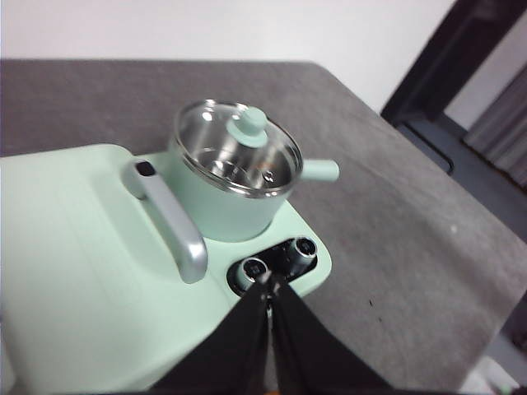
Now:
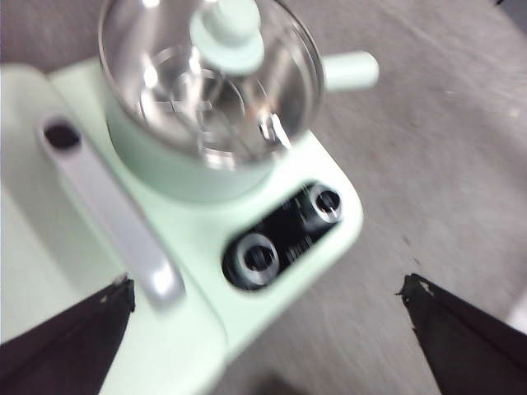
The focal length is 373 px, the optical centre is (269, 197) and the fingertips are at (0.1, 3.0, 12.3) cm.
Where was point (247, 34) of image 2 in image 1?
[260, 127]
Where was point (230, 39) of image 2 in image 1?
[250, 129]
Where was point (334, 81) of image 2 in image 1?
[309, 173]
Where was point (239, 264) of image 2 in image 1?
[240, 273]
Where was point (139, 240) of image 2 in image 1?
[185, 225]
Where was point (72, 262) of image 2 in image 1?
[135, 247]
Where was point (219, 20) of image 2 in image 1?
[245, 119]
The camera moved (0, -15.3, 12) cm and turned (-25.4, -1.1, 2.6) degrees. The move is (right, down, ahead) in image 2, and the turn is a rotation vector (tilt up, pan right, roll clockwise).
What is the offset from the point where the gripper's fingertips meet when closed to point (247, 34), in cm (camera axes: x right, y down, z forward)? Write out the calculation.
Match in image 1: (260, 127)
Lens distortion: small
Without the rotation = (260, 127) rotated by (25.4, 1.1, -2.6) degrees = (258, -74)
Parallax in y = -74 - 34 = -108 px
Pixels from centre = -74 - 197 = -271 px
Depth = (focal length · move down - pixels from centre · move ahead) / parallax = (373 · (-15.3) - (-271) · 12) / (-108) = (-5706.9 - (-3252)) / (-108) = -2454.9 / (-108) = 22.7 cm
Right of the camera = (x - centre x) · depth / focal length = (247 - 269) · 22.7 / 373 = -1.3 cm
Down from the camera = (y - centre y) · depth / focal length = (34 - 197) · 22.7 / 373 = -9.9 cm
Offset = (right, down, depth) - fingertips = (-1.3, -9.9, 22.7) - (0.1, 3.0, 12.3) = (-1.4, -12.9, 10.4) cm
Between the fingers? no
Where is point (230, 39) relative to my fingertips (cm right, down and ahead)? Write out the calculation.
Match in image 1: (250, 129)
Lens distortion: small
Without the rotation = (250, 129) rotated by (25.4, 1.1, -2.6) degrees = (246, -70)
Parallax in y = -70 - 39 = -109 px
Pixels from centre = -70 - 197 = -267 px
Depth = (focal length · move down - pixels from centre · move ahead) / parallax = (373 · (-15.3) - (-267) · 12) / (-109) = (-5706.9 - (-3204)) / (-109) = -2502.9 / (-109) = 23.0 cm
Right of the camera = (x - centre x) · depth / focal length = (230 - 269) · 23.0 / 373 = -2.4 cm
Down from the camera = (y - centre y) · depth / focal length = (39 - 197) · 23.0 / 373 = -9.7 cm
Offset = (right, down, depth) - fingertips = (-2.4, -9.7, 23.0) - (0.1, 3.0, 12.3) = (-2.5, -12.7, 10.7) cm
Between the fingers? no
